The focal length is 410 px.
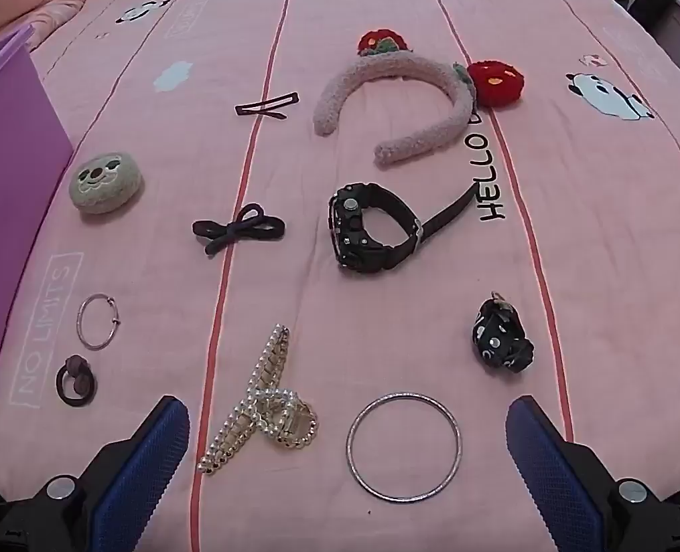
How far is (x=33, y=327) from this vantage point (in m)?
0.306

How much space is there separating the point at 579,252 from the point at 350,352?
0.672 feet

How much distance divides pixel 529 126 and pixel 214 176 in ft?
1.053

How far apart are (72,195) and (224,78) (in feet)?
0.797

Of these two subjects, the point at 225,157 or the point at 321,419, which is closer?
the point at 321,419

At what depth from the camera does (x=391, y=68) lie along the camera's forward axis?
417 mm

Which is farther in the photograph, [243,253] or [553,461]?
[243,253]

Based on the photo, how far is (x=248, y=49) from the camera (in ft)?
1.646

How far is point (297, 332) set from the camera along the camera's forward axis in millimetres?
288

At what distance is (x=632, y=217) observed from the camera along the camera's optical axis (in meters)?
0.310

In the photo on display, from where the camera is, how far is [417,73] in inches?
16.33

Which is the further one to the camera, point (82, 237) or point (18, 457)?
point (82, 237)

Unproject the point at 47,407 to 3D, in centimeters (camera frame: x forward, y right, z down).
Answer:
(26.7, -24.5, 10.5)

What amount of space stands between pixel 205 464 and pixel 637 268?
0.371 m

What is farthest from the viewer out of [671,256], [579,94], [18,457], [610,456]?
[579,94]

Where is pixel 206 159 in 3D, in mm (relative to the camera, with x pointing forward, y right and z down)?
(387, -133, -118)

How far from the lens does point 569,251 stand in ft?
0.989

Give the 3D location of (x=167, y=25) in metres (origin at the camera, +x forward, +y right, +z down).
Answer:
(0.603, -0.315, -0.463)

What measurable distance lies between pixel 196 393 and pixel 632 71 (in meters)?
0.670

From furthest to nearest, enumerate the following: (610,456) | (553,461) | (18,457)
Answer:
(18,457)
(610,456)
(553,461)

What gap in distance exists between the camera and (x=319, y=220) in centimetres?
33.5

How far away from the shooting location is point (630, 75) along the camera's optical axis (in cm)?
42.6

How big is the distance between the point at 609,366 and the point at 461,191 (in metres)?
0.191
